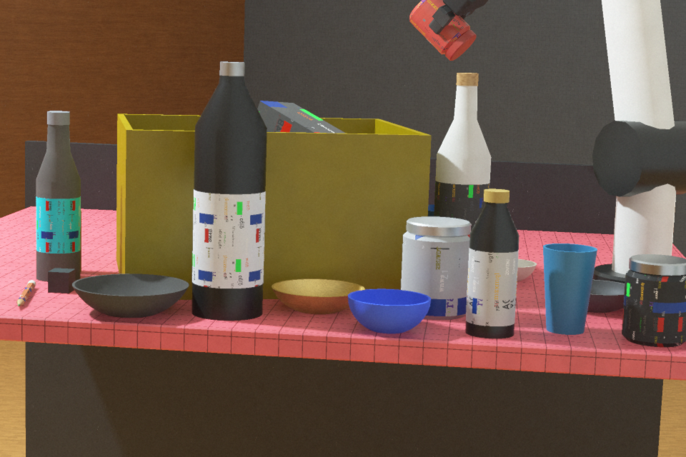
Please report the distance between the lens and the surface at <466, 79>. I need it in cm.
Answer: 182
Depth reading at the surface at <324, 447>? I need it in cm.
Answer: 254
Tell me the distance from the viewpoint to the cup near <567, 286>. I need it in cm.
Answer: 158
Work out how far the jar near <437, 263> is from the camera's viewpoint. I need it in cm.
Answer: 164
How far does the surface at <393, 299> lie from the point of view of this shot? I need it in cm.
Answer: 163
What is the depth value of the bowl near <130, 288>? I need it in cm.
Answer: 169
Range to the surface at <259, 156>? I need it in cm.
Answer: 160
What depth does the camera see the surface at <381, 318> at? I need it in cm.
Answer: 154
